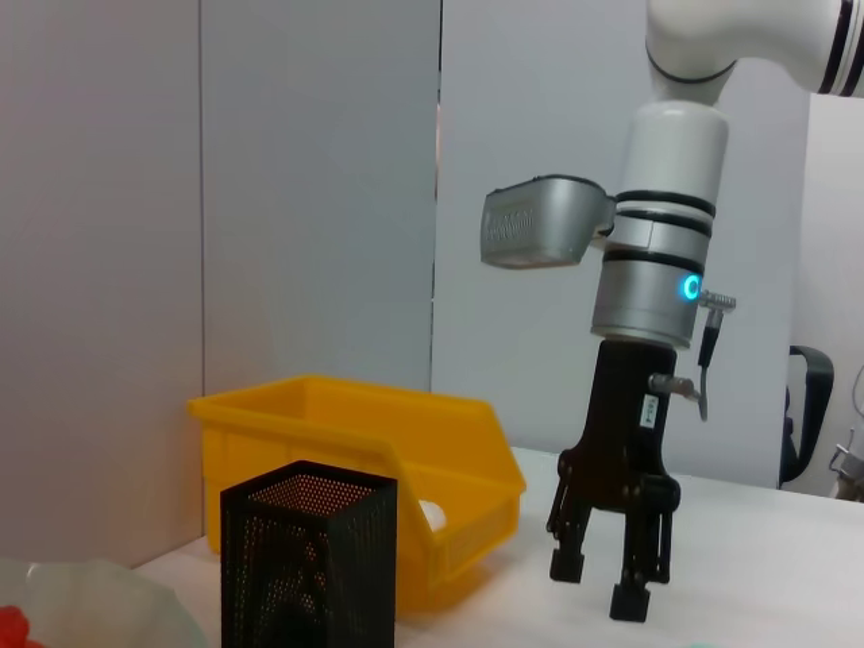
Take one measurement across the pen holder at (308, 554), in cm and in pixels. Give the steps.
Actual span ≈ 9.7 cm
Edge pixels: (220, 554), (396, 554)
Span in pixels = 396 - 220 = 176 px
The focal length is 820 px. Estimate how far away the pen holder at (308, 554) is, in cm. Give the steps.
Depth = focal length * actual span / span in pixels = 820 * 9.7 / 176 = 45.2 cm
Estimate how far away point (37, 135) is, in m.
0.50
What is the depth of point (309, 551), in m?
0.42
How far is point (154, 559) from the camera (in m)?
0.62
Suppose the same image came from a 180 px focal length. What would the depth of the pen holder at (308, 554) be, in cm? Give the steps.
Depth = focal length * actual span / span in pixels = 180 * 9.7 / 176 = 9.9 cm
